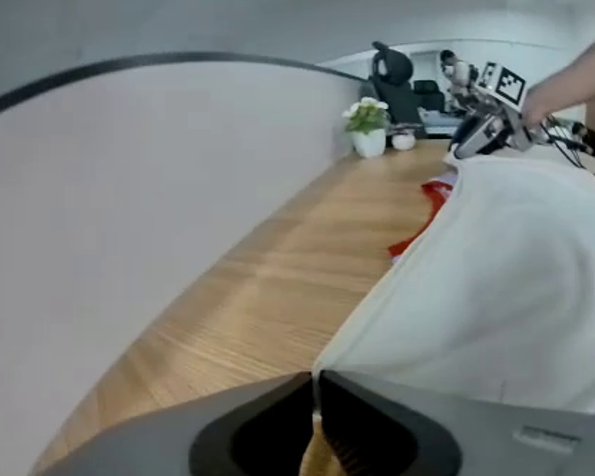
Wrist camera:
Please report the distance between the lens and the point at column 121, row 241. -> 168 mm.
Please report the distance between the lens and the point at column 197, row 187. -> 236 mm.
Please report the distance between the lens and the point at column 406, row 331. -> 122 mm.
